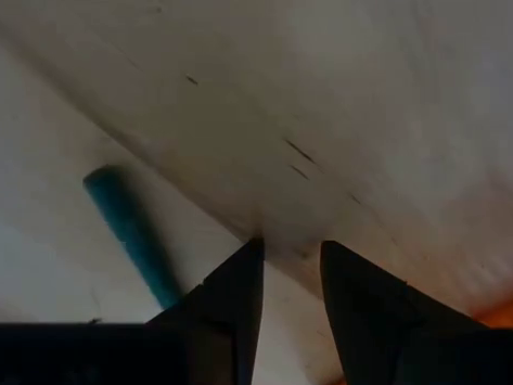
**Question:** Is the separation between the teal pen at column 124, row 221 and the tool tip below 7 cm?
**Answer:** yes

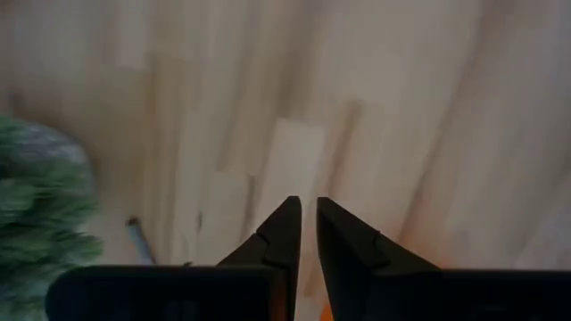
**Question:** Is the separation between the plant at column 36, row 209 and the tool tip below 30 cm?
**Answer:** yes

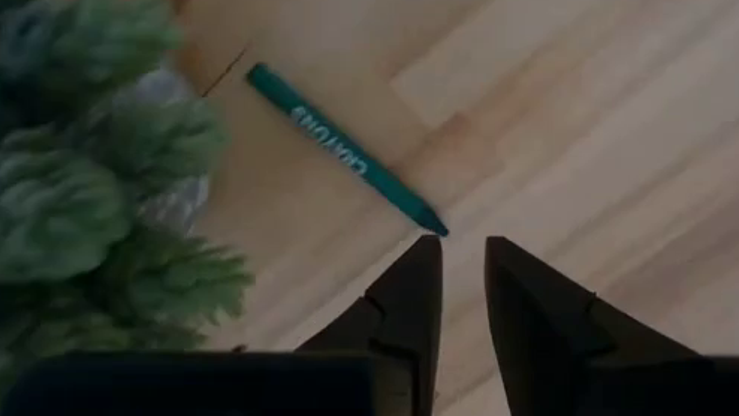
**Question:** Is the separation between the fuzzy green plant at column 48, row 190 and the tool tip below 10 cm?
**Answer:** yes

